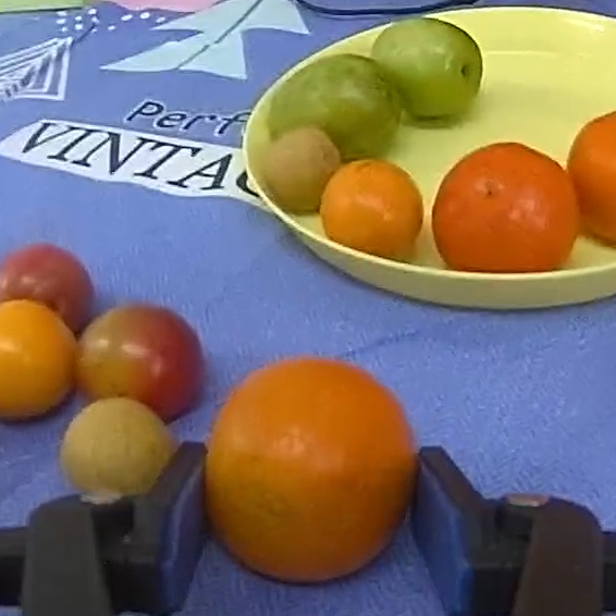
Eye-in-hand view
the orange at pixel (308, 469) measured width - 3.4 cm
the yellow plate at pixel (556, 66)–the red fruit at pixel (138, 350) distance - 22.8 cm
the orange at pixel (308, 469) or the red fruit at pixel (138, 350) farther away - The red fruit
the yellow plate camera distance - 32.8 cm
